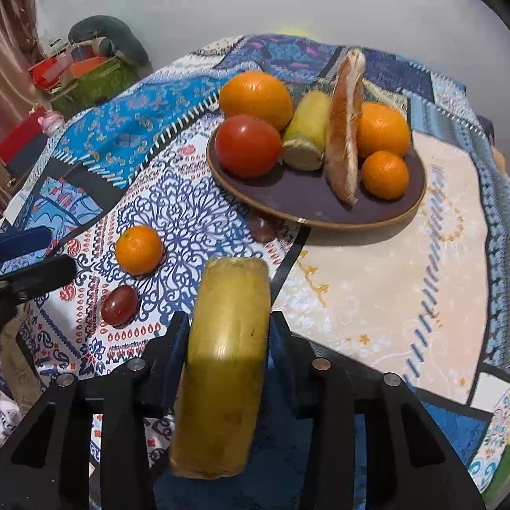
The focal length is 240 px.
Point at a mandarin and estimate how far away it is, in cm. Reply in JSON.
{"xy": [139, 249], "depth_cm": 14.7}
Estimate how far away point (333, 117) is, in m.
0.134
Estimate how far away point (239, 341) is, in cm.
9.6
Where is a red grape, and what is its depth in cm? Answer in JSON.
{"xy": [119, 305], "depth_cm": 13.7}
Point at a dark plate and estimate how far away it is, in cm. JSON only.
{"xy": [315, 204], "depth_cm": 15.7}
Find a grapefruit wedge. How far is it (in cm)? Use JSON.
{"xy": [345, 125], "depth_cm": 12.3}
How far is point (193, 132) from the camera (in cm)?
22.8
